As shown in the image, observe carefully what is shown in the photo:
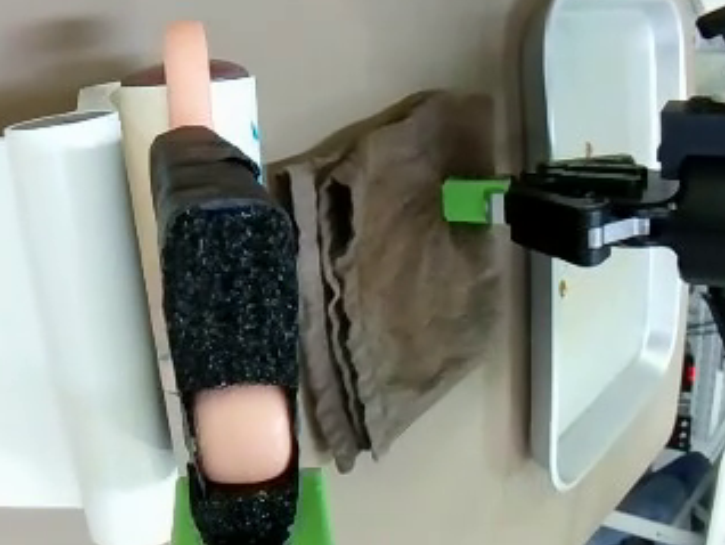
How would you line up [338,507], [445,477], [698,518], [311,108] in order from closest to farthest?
[311,108] < [338,507] < [445,477] < [698,518]

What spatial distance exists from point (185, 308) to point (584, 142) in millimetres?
538

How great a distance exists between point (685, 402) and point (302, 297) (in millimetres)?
1822

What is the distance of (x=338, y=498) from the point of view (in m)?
0.41

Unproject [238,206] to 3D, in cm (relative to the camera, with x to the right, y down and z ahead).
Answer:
(-1.6, -0.9, 10.9)

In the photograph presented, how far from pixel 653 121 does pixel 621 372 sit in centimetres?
23.3

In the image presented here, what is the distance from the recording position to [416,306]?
42.3 centimetres

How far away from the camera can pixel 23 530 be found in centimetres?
26.3

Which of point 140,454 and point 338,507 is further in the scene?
point 338,507

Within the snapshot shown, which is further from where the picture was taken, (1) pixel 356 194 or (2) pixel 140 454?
(1) pixel 356 194

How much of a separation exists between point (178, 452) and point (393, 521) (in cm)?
28.4

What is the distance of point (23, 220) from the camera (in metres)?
0.17

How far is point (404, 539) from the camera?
47.1 cm

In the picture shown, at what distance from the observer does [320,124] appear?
36.1 cm

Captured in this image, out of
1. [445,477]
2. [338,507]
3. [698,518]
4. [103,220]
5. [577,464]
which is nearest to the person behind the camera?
[103,220]

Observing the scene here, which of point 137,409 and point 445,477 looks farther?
point 445,477

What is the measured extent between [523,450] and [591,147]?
233 millimetres

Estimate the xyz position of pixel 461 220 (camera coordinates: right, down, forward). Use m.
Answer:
(0.054, -0.028, 0.439)

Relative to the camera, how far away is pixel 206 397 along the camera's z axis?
113mm

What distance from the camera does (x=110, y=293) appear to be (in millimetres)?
174

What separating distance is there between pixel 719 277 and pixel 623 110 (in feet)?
1.15

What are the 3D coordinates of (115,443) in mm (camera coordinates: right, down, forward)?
(-57, 40, 183)

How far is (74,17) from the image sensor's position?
25.5cm
